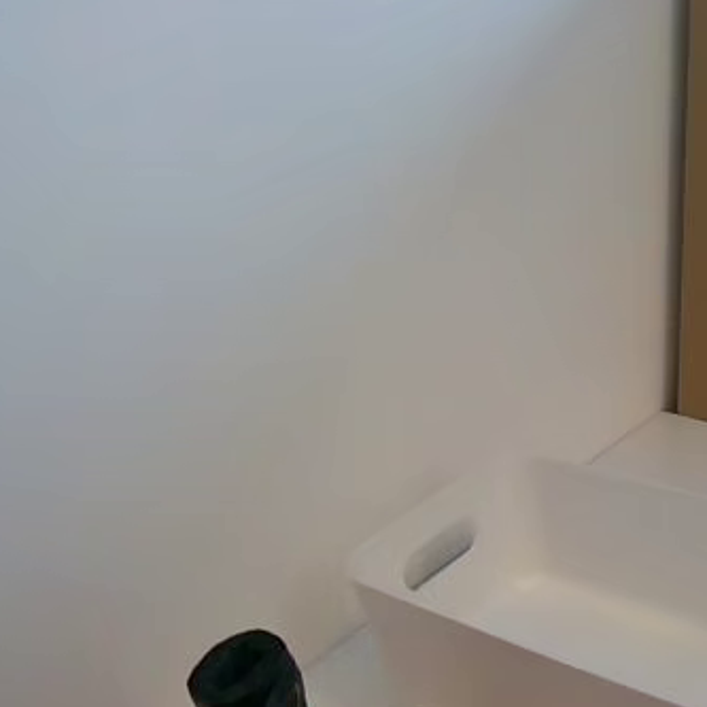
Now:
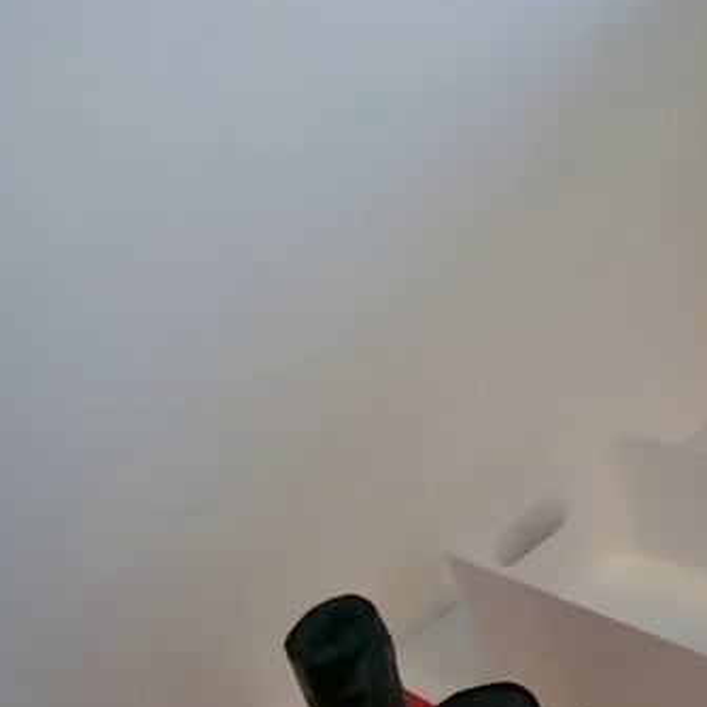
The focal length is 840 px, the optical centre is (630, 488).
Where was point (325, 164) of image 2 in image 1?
[230, 186]
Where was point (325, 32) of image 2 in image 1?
[231, 52]
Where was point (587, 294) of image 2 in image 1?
[496, 317]
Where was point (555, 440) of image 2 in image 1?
[463, 462]
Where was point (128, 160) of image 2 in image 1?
[16, 177]
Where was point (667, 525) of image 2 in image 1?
[576, 547]
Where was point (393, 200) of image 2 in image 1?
[300, 223]
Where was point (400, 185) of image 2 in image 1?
[307, 208]
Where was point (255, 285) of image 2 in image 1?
[154, 308]
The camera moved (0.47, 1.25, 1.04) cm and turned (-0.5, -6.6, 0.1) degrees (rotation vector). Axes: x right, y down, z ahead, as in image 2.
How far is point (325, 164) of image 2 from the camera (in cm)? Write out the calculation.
Match in image 1: (230, 186)
Lens distortion: small
With the camera's turn undone = (230, 186) rotated by (0.5, 6.6, -0.1) degrees = (341, 192)
Parallax in y = 192 − 164 = 28 px
Pixels from centre = 192 − 488 = -296 px
Depth = (focal length × move down − pixels from centre × move ahead) / parallax = (840 × 1.25 − (-296) × 1.04) / 28 = (1050 − (-307.84)) / 28 = 1357.84 / 28 = 48.5 cm
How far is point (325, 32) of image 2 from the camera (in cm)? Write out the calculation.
Match in image 1: (231, 52)
Lens distortion: small
With the camera's turn undone = (231, 52) rotated by (0.5, 6.6, -0.1) degrees = (342, 64)
Parallax in y = 64 − 32 = 32 px
Pixels from centre = 64 − 488 = -424 px
Depth = (focal length × move down − pixels from centre × move ahead) / parallax = (840 × 1.25 − (-424) × 1.04) / 32 = (1050 − (-440.96)) / 32 = 1490.96 / 32 = 46.6 cm
